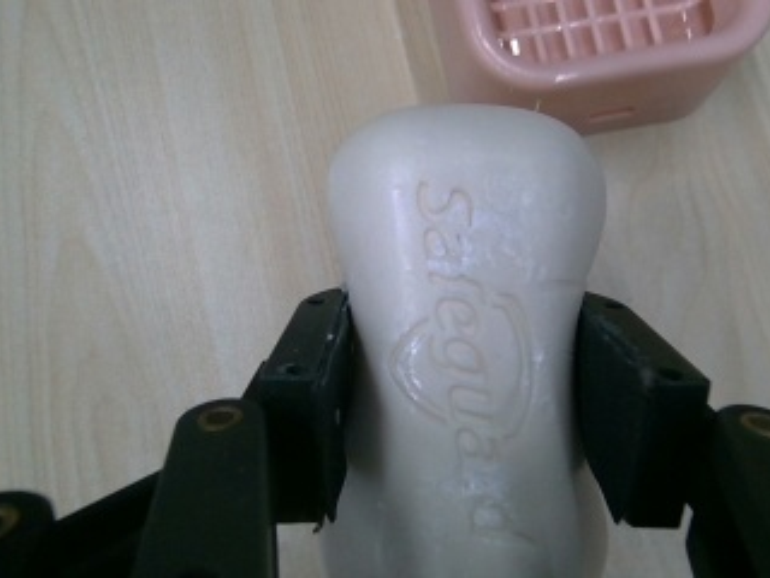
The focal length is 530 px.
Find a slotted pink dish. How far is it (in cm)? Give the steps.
Location: (607, 63)
Endpoints: (443, 66), (730, 66)
Size in pixels = 730 − 443 = 287 px
True size ≈ 7.9 cm
Depth = focal length × true size ÷ size in pixels = 530 × 7.9 ÷ 287 = 14.6 cm
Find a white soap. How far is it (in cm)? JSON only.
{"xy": [468, 184], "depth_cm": 7.4}
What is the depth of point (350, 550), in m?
0.074
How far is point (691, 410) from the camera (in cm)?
6.4
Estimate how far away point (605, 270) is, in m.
0.161
